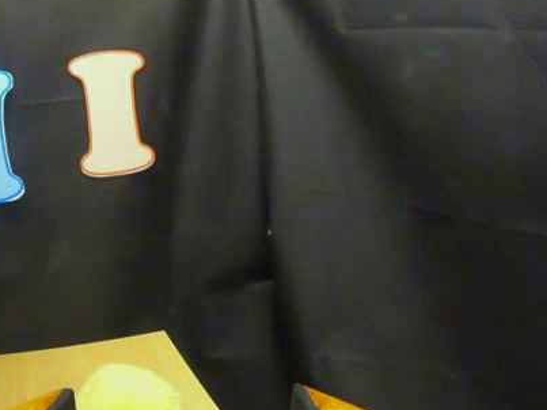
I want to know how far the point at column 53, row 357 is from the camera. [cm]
Around 77.4cm.
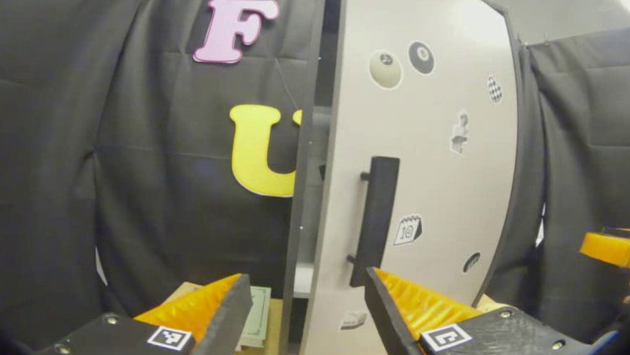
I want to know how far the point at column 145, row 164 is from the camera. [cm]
Around 76.4cm.
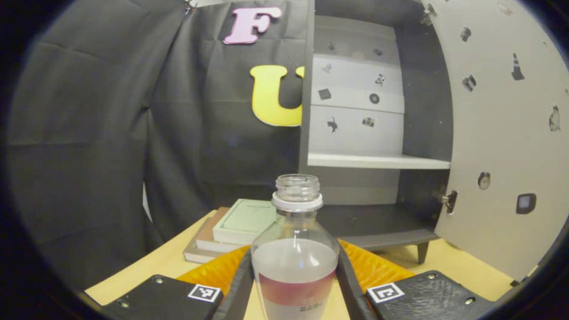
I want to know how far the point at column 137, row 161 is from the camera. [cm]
Around 69.2cm.
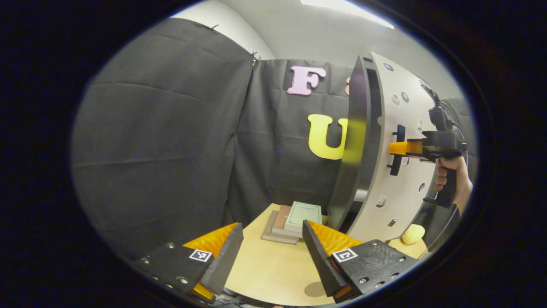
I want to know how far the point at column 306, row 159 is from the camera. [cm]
Around 87.5cm.
